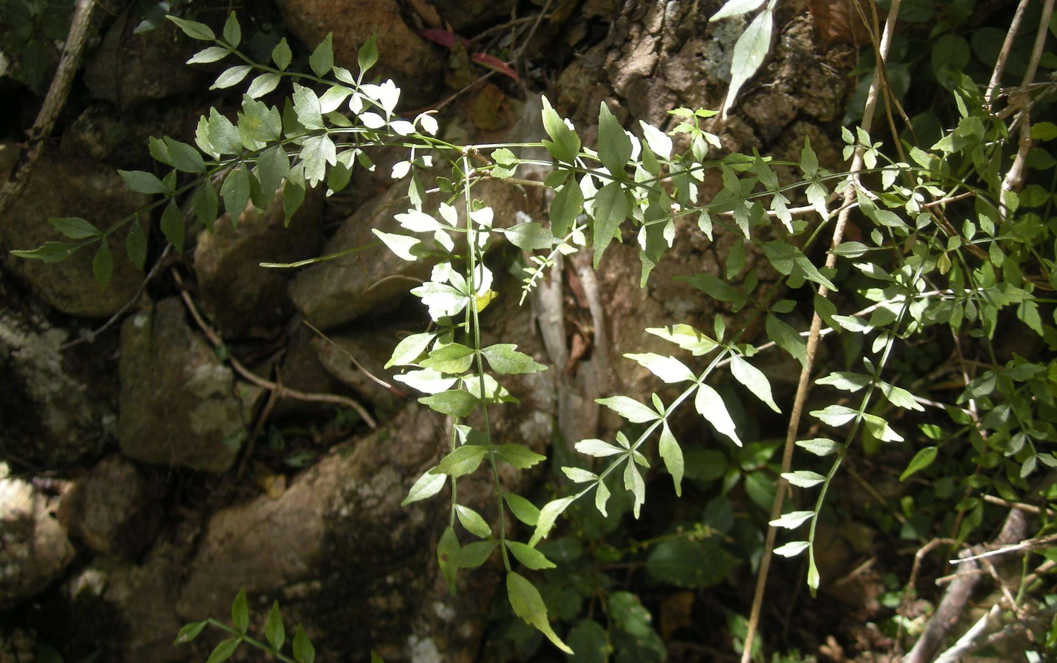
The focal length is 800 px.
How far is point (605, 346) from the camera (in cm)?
47.8
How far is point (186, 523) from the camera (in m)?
0.550
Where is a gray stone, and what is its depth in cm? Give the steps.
Location: (381, 264)
Opposite edges: (298, 306), (510, 184)
Span in the image = √((510 − 298)² + (306 − 184)²) = 245 px
True span ≈ 15.6 cm
Depth = focal length × true span ÷ span in the image = 800 × 15.6 ÷ 245 = 50.9 cm
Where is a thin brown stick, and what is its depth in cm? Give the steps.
Location: (261, 380)
Opposite edges: (172, 277), (377, 427)
Span in the image = √((377 − 172)² + (427 − 277)²) = 254 px
True span ≈ 17.4 cm
Depth = focal length × true span ÷ span in the image = 800 × 17.4 ÷ 254 = 54.8 cm
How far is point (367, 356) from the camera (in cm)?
52.5
